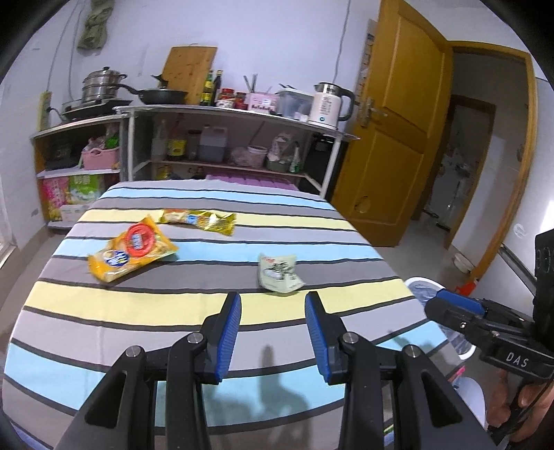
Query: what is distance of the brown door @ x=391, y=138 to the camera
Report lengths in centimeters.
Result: 107.2 centimeters
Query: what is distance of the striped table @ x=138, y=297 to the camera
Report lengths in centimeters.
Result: 20.1 centimeters
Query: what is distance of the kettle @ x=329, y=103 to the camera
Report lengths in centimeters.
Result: 83.5 centimeters
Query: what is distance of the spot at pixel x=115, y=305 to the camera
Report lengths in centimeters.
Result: 18.0 centimeters
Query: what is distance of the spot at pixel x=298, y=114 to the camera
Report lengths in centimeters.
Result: 103.2 centimeters
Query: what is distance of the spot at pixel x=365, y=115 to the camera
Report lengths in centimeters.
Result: 95.6 centimeters
